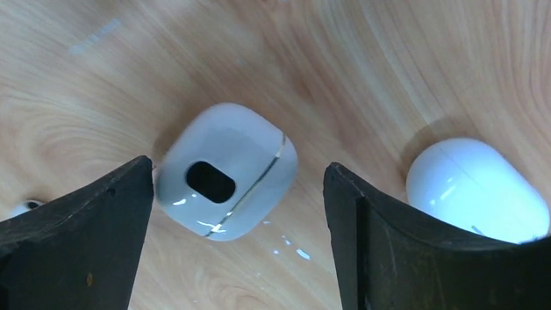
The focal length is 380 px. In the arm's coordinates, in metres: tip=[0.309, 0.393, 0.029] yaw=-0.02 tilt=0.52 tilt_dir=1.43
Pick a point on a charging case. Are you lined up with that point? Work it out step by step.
Charging case: pixel (226, 172)
Where the gripper would land: (237, 165)
Gap right in the picture ≈ -0.004 m
Gap up in the picture ≈ 0.005 m
Picture right, in the arm's axes = (cos(yaw), sin(yaw)) = (cos(-0.02), sin(-0.02)) = (1.000, -0.020)
Picture up, in the arm's axes = (-sin(yaw), cos(yaw)) = (0.020, 1.000)
Move = gap right × picture right + gap up × picture up = -0.004 × (1.000, -0.020) + 0.005 × (0.020, 1.000) = (-0.004, 0.005) m
Target = tip + move = (0.309, 0.393) + (-0.004, 0.005) = (0.305, 0.398) m
Length of the move = √((-0.004)² + 0.005²) = 0.006 m
Lined up (within 0.02 m)? 0.006 < 0.02, so yes
